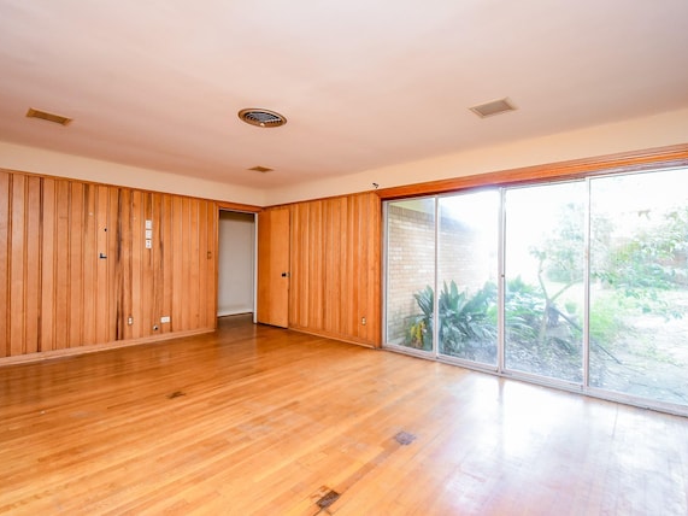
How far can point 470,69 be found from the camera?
7.88ft

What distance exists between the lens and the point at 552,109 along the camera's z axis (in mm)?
3009

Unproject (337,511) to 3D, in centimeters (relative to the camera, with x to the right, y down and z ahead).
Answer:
(-3, 131, 177)

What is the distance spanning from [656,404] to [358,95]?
12.4 ft

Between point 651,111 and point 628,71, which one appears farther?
point 651,111

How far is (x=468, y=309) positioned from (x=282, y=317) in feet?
11.5

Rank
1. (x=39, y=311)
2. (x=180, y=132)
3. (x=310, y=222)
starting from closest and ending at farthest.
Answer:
(x=180, y=132) < (x=39, y=311) < (x=310, y=222)

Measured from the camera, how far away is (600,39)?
2057 mm

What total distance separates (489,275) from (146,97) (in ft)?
13.0

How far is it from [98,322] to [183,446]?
3463 millimetres

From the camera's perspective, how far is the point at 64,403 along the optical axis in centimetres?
300

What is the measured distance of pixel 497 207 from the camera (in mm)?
4125

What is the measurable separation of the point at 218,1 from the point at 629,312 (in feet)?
13.7

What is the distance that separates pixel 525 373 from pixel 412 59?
134 inches

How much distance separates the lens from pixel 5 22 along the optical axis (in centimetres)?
192

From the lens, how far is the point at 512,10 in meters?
1.82

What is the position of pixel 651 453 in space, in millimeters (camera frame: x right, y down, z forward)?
(2109, 1345, 2392)

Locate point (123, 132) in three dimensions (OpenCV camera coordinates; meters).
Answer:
(-2.37, -1.35, 3.63)

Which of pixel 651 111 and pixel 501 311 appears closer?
pixel 651 111

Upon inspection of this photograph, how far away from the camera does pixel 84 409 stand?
114 inches

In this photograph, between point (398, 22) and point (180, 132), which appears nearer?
point (398, 22)

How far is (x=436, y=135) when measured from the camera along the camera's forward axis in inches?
145

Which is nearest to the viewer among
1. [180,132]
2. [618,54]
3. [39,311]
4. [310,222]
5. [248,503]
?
[248,503]
